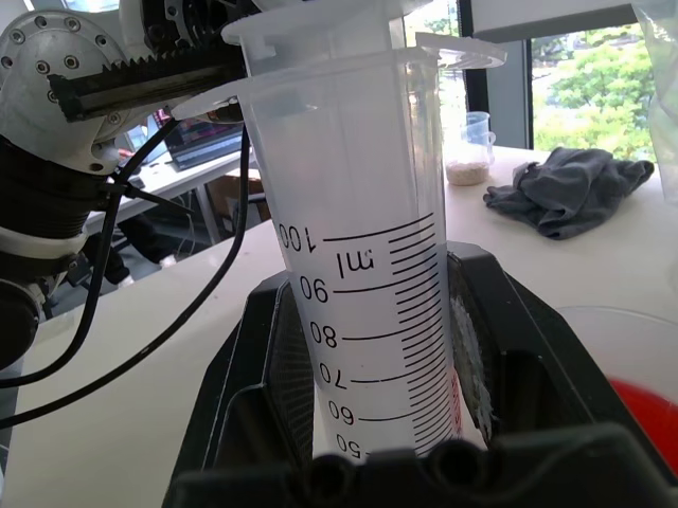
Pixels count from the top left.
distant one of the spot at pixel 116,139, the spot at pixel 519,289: The spot at pixel 116,139.
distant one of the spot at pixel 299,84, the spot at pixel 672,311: The spot at pixel 672,311.
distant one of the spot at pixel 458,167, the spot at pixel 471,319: The spot at pixel 458,167.
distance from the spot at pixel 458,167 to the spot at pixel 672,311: 13.8 inches.
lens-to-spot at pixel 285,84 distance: 2.7 inches.
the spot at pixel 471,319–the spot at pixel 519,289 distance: 0.4 inches.
